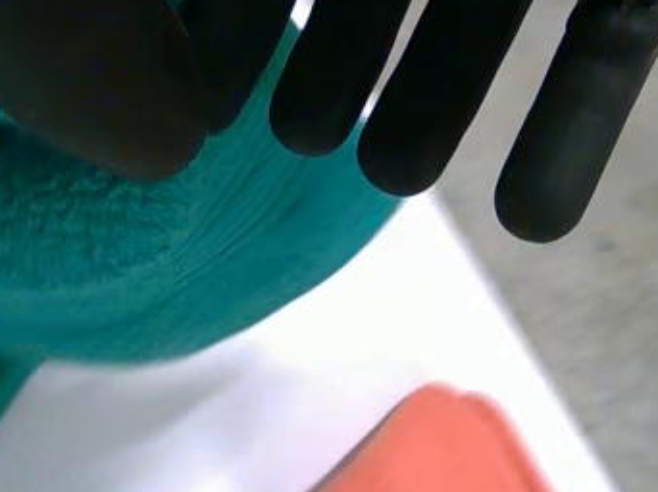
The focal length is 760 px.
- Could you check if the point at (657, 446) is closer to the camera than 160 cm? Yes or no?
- yes
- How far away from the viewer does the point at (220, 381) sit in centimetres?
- 38.2 cm
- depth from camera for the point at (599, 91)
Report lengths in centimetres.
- 12.0 cm
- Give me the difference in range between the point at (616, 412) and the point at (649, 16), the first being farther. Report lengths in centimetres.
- 54.8 cm
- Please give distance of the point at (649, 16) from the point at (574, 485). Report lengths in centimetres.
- 57.5 cm
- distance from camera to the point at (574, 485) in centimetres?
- 62.5 cm
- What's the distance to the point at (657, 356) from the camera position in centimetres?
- 63.9 cm
